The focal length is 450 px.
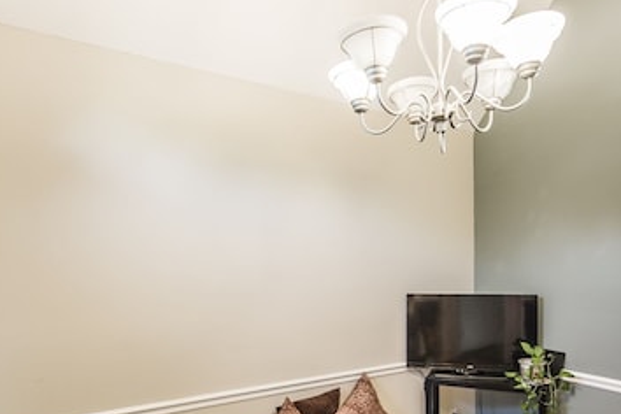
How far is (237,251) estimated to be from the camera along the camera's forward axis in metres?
2.61

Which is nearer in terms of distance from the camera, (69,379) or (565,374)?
(69,379)

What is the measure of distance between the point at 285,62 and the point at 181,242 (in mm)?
1206

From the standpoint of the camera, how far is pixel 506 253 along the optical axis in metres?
3.22

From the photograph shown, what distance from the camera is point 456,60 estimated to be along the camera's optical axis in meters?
3.21

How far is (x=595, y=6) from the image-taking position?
111 inches

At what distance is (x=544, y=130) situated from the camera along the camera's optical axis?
9.97ft

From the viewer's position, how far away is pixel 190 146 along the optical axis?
8.41 ft

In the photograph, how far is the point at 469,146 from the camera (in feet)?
11.8

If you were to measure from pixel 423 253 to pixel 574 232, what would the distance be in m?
1.01

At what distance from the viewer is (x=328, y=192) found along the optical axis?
294cm

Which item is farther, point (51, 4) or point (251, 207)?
point (251, 207)

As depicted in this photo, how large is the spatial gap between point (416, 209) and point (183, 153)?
5.41 feet

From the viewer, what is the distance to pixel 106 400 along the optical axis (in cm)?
219

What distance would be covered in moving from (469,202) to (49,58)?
9.19 feet

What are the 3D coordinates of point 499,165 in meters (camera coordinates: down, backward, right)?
(-0.29, -3.36, 1.43)

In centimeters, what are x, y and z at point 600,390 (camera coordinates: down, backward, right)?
(113, -249, 180)

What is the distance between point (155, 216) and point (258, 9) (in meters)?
1.22

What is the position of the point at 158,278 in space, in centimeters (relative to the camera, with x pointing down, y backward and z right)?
(39, -239, -78)

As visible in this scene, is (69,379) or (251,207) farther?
(251,207)

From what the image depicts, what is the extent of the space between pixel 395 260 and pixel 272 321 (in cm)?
100
